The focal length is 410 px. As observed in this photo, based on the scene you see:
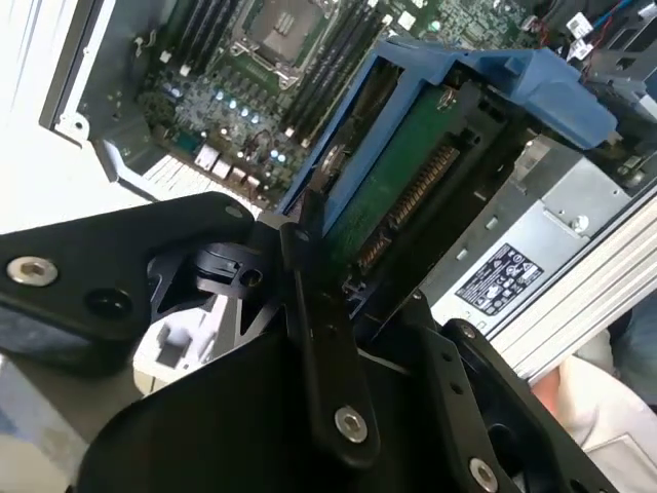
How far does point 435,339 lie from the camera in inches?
3.85

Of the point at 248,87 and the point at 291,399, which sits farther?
the point at 248,87

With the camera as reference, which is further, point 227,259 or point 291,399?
point 227,259

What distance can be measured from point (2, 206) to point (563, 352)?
2.170 feet

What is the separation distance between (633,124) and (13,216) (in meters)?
0.67

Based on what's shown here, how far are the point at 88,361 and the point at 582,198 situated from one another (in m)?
0.36

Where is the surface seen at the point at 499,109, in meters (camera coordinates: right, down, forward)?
(0.037, -0.031, 0.089)

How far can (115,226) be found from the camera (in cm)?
8.0

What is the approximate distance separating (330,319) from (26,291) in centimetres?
5.2

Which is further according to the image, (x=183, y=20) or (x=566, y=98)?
(x=183, y=20)

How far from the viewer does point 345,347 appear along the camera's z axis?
7.9 centimetres

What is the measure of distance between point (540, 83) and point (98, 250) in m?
0.09

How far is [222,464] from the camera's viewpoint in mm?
56

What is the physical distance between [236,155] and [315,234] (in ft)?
1.15

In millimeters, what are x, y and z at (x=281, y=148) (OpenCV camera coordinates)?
(-52, -111, 441)

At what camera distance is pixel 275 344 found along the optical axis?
0.269 ft

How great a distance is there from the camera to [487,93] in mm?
89

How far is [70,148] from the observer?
29.1cm

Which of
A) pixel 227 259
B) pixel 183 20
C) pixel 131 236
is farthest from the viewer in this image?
pixel 183 20

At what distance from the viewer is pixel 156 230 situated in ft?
0.28

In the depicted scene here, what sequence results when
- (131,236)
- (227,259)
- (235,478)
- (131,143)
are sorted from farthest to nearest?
(131,143) > (227,259) > (131,236) > (235,478)

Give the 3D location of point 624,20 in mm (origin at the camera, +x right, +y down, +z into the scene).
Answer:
(244, -190, 332)

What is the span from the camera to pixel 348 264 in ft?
0.36
